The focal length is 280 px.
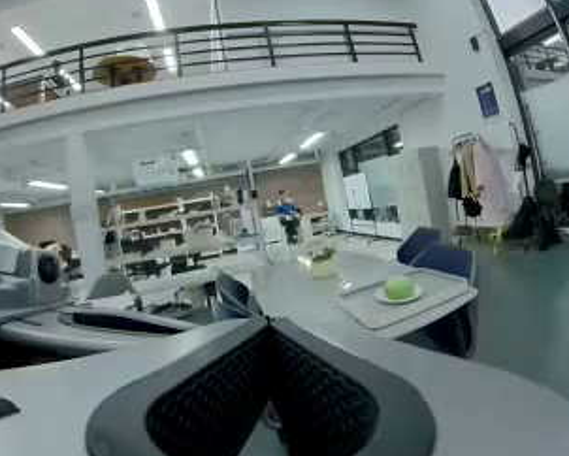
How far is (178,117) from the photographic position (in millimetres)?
3211

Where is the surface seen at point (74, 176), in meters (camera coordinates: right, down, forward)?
(-2.531, -0.555, 2.899)

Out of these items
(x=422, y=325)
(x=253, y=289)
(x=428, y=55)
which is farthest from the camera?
(x=428, y=55)

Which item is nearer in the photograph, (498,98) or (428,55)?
(498,98)

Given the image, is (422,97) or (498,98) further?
(422,97)

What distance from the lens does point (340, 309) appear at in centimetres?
98.3

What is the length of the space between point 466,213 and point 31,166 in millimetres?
7512

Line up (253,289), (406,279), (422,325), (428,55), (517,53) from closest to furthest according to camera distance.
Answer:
(422,325) → (406,279) → (253,289) → (517,53) → (428,55)

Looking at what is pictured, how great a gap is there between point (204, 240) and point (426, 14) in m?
4.957

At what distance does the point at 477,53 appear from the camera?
10.295 ft

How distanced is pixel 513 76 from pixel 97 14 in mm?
7529

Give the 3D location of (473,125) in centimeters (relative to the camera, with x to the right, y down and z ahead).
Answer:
(284.6, -143.7, 364.6)

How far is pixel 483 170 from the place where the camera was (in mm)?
3268

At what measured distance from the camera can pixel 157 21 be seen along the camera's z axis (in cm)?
488.3

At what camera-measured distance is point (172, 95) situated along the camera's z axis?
9.866 feet

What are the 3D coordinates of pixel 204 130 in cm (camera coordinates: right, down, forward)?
(-136.7, -163.4, 453.3)

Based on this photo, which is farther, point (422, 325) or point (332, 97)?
point (332, 97)

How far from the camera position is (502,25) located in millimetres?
2818

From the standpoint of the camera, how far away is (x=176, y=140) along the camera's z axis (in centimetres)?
497.5

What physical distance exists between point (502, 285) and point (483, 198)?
1.578 meters

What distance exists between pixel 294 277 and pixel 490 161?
11.205 feet

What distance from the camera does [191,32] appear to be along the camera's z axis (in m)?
3.225

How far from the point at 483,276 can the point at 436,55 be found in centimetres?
351.0
